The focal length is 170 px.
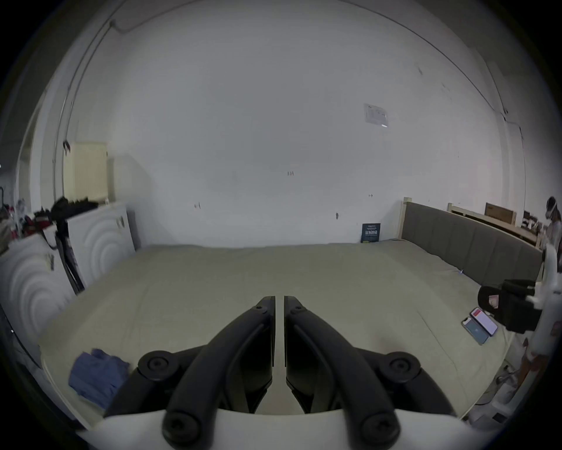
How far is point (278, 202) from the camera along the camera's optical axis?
109.0 centimetres

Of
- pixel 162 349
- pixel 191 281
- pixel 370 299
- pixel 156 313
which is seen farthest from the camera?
pixel 191 281

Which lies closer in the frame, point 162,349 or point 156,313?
point 162,349

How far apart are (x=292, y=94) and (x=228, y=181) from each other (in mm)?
744

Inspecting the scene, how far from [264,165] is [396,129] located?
1093 mm

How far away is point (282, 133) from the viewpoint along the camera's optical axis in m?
0.975

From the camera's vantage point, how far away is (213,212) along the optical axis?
1.080 m

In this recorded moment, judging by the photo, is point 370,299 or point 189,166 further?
point 189,166

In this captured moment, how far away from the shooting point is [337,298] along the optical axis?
1.833 feet

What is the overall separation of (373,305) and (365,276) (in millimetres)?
205

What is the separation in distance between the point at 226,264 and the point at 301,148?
2.755 ft

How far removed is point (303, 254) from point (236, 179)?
0.638 meters

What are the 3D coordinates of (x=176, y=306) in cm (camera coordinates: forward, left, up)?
(47.4, 37.3, -28.8)

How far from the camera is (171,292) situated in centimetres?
54.0

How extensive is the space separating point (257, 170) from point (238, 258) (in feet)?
1.849

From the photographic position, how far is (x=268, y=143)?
98.8 centimetres

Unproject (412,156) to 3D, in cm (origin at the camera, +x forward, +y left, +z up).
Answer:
(103.2, -109.7, 58.5)

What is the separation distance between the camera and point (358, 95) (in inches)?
35.44

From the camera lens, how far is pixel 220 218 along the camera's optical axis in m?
1.096

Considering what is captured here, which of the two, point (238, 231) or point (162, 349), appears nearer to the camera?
point (162, 349)

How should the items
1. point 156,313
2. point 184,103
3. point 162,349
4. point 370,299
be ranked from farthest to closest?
point 184,103
point 370,299
point 156,313
point 162,349

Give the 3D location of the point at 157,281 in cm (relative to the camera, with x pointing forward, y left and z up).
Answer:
(58.5, 55.5, -25.2)

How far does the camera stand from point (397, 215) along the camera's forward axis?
1.159 metres
